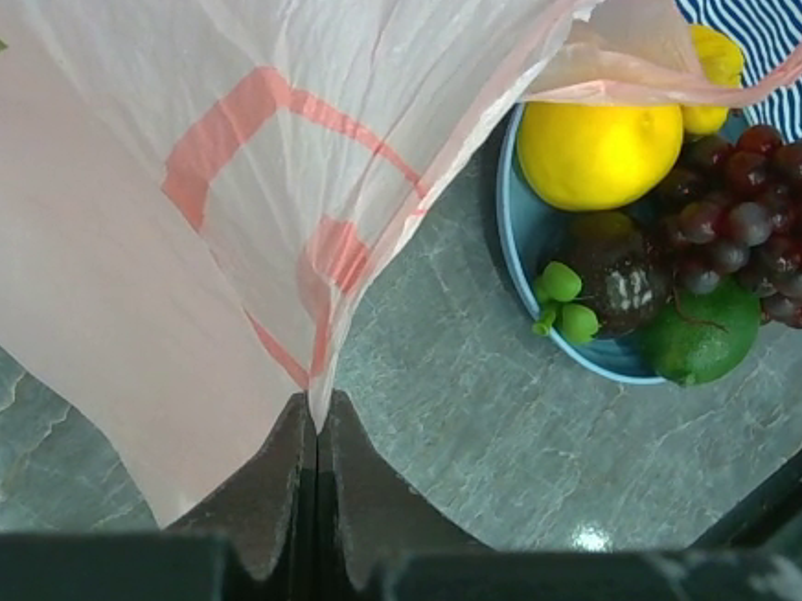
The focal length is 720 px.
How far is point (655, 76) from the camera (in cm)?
30.6
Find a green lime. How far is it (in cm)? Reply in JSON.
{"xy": [698, 339], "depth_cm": 36.9}
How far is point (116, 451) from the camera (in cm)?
31.5
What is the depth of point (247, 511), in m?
0.087
